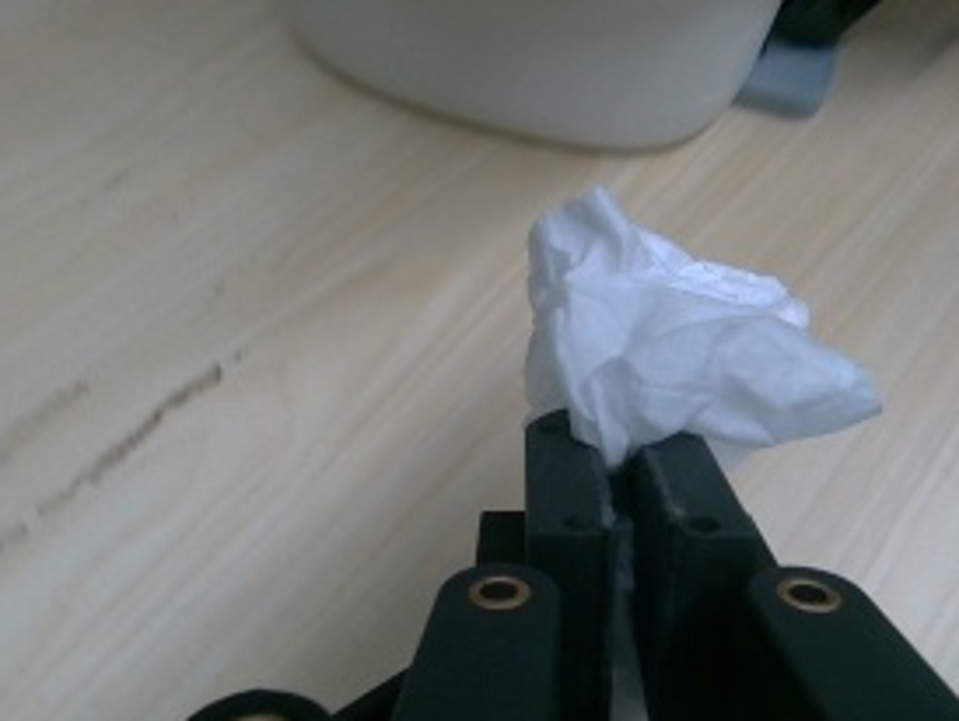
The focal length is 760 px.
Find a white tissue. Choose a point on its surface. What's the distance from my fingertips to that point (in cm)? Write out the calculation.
Where the fingertips would meet: pixel (603, 470), depth ≈ 11.4 cm
White tissue: pixel (677, 351), depth ≈ 10.7 cm
Ahead = object depth - fingertip depth = 10.7 - 11.4 = -0.7 cm
Right of the fingertips ≈ 1.0 cm
Down from the fingertips ≈ -1.7 cm
Distance = sqrt(ahead^2 + right^2 + down^2) = sqrt((-0.7)^2 + 1.0^2 + (-1.7)^2) = 2.1 cm
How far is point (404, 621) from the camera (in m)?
0.199
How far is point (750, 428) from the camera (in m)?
0.110
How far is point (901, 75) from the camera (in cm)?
30.5
